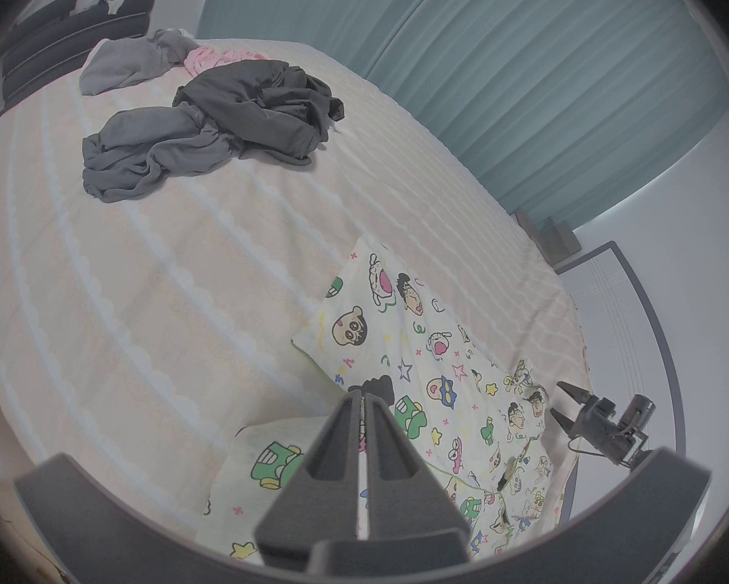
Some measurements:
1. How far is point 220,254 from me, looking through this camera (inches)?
Roughly 7.8 inches.
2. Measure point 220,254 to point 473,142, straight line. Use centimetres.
Around 147.9 centimetres.
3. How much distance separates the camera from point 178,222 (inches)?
That's 7.1 inches.
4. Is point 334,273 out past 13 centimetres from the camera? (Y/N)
Y
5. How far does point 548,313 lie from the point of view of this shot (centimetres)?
Close to 57.8 centimetres.
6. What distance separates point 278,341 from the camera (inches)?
It's roughly 7.8 inches from the lens.
